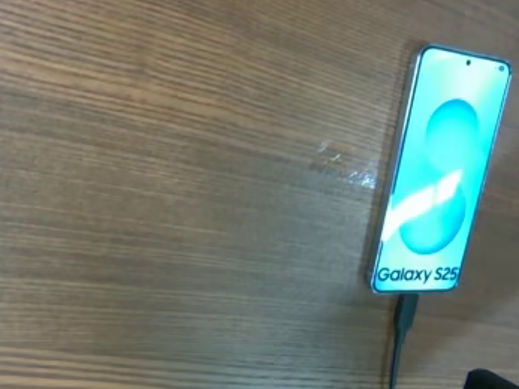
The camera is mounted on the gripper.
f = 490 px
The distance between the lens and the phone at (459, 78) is 27.3 cm.
